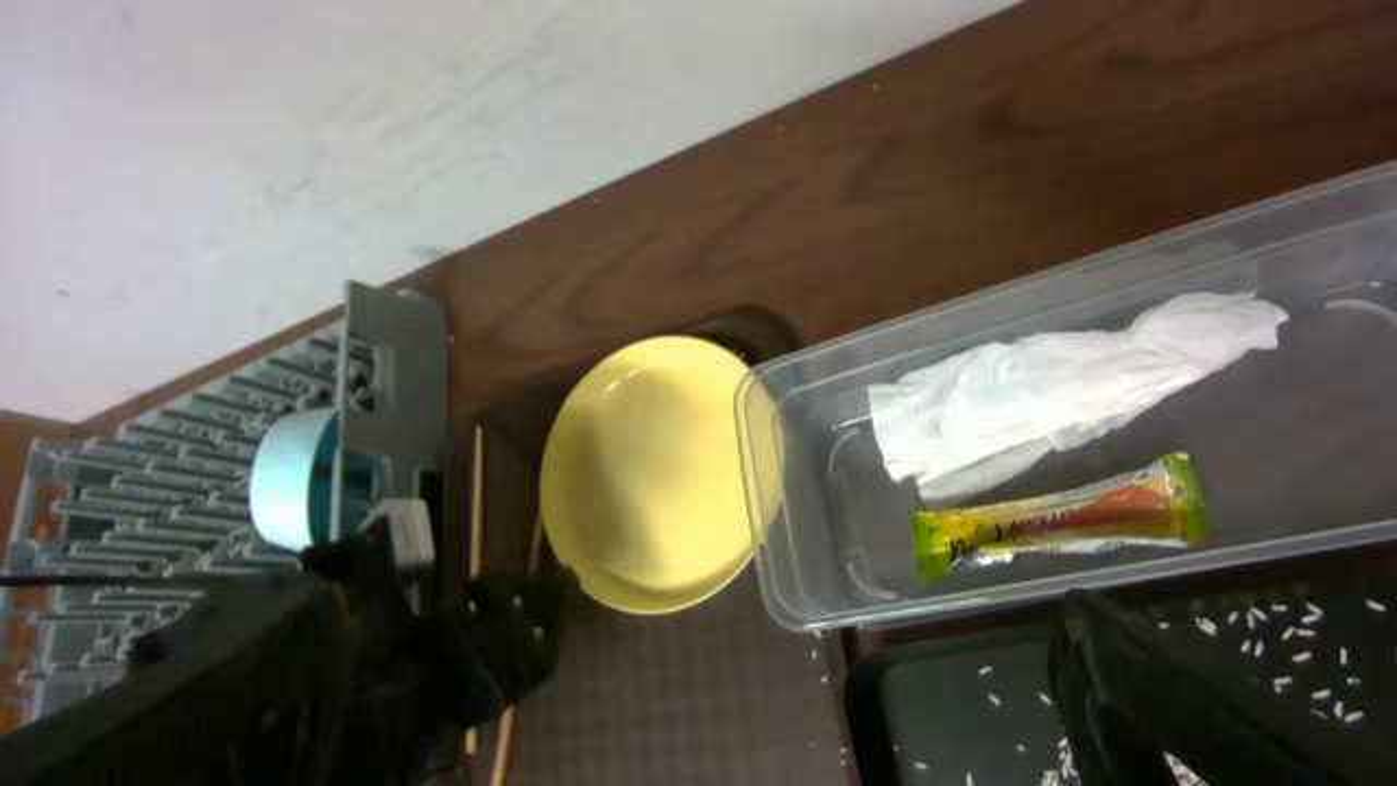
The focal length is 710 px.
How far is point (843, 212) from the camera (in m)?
0.485
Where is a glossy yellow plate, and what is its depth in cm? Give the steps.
Position in the image: (642, 498)
Edge pixels: (640, 344), (650, 613)
Size in pixels = √((650 - 640)² + (613 - 344)²) = 269 px
Real size ≈ 18.8 cm
Depth = focal length · real size / size in pixels = 710 · 18.8 / 269 = 49.6 cm
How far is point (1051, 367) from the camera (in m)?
0.356
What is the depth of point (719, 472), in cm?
47.1
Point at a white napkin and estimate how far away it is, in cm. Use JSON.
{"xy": [1011, 402], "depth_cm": 37.0}
